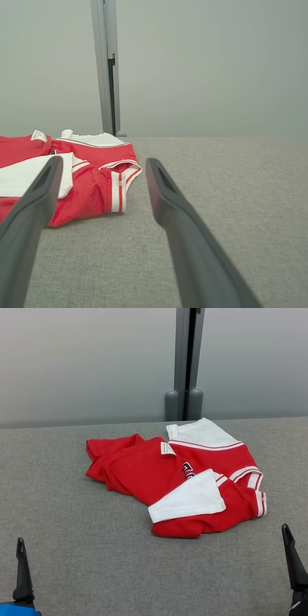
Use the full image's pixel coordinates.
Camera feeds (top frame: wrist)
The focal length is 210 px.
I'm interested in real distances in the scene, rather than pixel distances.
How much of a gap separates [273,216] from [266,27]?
538 millimetres

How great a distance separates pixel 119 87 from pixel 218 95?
11.82 inches

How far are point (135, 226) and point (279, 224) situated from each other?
15.6 cm

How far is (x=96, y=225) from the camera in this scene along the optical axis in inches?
8.85

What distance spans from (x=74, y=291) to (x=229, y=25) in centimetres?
67.2

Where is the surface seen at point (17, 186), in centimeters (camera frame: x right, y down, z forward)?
(-15.7, 3.9, 21.6)

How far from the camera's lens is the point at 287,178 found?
1.090 ft

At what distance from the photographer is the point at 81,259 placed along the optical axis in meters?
0.190

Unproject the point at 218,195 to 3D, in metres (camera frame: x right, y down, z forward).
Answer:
(0.079, 0.052, 0.287)

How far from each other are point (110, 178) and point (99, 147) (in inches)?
5.71

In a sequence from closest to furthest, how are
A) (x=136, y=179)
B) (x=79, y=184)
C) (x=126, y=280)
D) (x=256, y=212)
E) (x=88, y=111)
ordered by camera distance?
(x=126, y=280), (x=79, y=184), (x=256, y=212), (x=136, y=179), (x=88, y=111)

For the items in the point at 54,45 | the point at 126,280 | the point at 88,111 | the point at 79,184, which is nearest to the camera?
the point at 126,280

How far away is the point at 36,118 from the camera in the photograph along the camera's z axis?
26.94 inches

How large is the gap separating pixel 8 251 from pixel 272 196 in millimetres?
307

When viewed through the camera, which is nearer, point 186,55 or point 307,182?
point 307,182

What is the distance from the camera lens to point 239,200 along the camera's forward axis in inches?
11.14

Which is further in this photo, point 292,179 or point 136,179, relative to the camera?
point 292,179

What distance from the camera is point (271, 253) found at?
0.223 meters

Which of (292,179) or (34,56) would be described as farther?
(34,56)

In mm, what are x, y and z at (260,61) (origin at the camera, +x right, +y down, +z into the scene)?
(286, -253, 636)

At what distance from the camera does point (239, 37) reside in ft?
1.979

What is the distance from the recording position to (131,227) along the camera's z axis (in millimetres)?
228

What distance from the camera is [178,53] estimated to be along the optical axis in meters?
0.614
